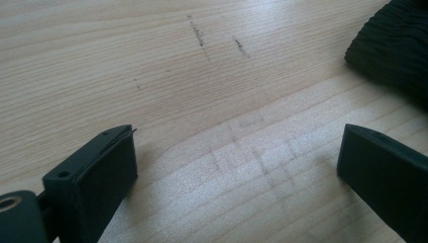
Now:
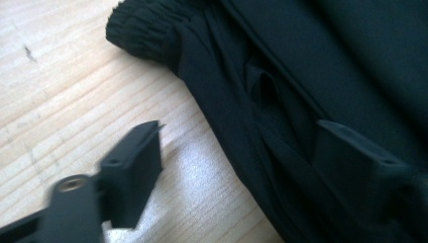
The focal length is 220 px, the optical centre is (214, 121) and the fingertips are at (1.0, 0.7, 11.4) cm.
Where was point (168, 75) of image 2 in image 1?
[409, 106]
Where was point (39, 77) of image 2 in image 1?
[256, 75]
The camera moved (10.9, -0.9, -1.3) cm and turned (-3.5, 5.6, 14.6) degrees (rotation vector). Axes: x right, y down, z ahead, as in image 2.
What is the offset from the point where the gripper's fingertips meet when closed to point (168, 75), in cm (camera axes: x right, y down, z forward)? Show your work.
Match in image 1: (409, 106)
Lens distortion: small
Without the rotation = (409, 106) rotated by (3.5, -5.6, -14.6) degrees = (365, 51)
Disparity in x = 365 - 168 = 197 px
Pixels from centre = 365 - 214 = 151 px
Depth = (focal length * move right - pixels from centre * move ahead) / disparity = (220 * 10.9 - 151 * (-1.3)) / 197 = (2398 - (-196.3)) / 197 = 2594.3 / 197 = 13.2 cm
Right of the camera = (x - centre x) * depth / focal length = (168 - 214) * 13.2 / 220 = -2.8 cm
Down from the camera = (y - centre y) * depth / focal length = (75 - 121) * 13.2 / 220 = -2.8 cm
From the fingertips = (right, down, depth) - fingertips = (-2.8, -2.8, 13.2) - (1.0, 0.7, 11.4) = (-3.8, -3.5, 1.8) cm
Between the fingers? no
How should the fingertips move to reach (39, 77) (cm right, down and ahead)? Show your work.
Match in image 1: (256, 75)
Lens distortion: small
Without the rotation = (256, 75) rotated by (3.5, -5.6, -14.6) degrees = (220, 55)
Disparity in x = 220 - 39 = 181 px
Pixels from centre = 220 - 214 = 6 px
Depth = (focal length * move right - pixels from centre * move ahead) / disparity = (220 * 10.9 - 6 * (-1.3)) / 181 = (2398 - (-7.8)) / 181 = 2405.8 / 181 = 13.3 cm
Right of the camera = (x - centre x) * depth / focal length = (39 - 214) * 13.3 / 220 = -10.6 cm
Down from the camera = (y - centre y) * depth / focal length = (77 - 121) * 13.3 / 220 = -2.7 cm
From the fingertips = (right, down, depth) - fingertips = (-10.6, -2.7, 13.3) - (1.0, 0.7, 11.4) = (-11.6, -3.4, 1.9) cm
Between the fingers? no
